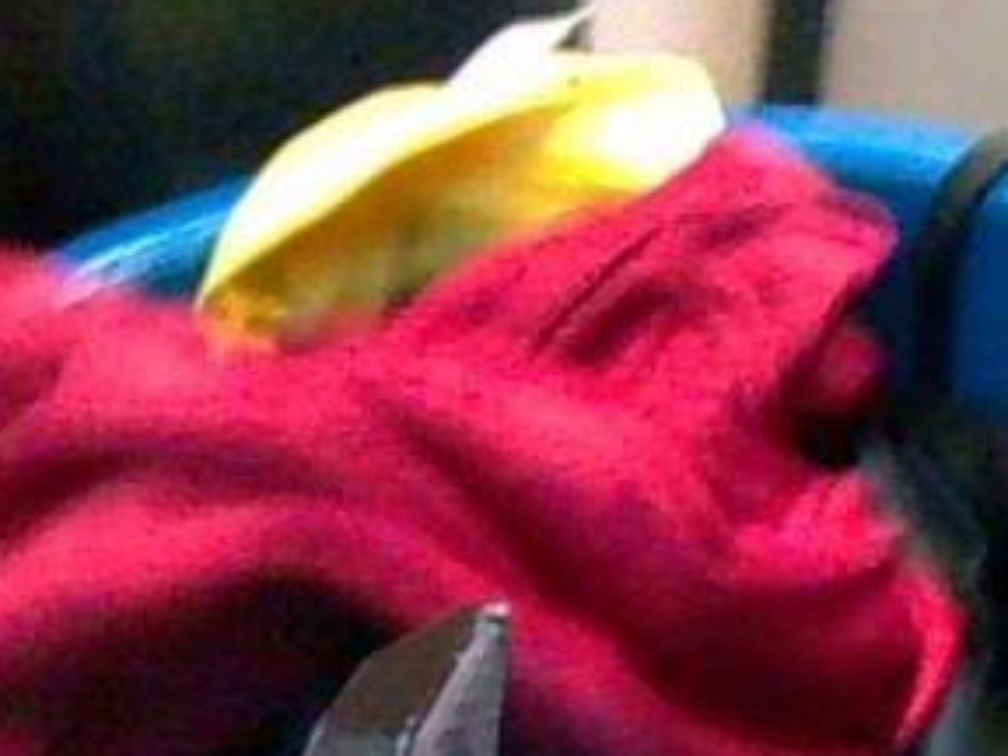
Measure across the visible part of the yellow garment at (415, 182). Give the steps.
Real span ≈ 9.7 cm
Edges: (207, 274), (688, 62)
Span in pixels = √((688 - 207)² + (274 - 62)²) = 526 px
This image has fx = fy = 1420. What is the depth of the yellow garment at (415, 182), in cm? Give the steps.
Distance from the camera = focal length × real span / span in pixels = 1420 × 9.7 / 526 = 26.2 cm
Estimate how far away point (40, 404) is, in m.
0.18
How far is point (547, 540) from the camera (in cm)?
17.9
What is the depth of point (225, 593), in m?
0.17
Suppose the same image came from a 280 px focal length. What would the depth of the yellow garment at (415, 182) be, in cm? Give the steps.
Distance from the camera = focal length × real span / span in pixels = 280 × 9.7 / 526 = 5.2 cm
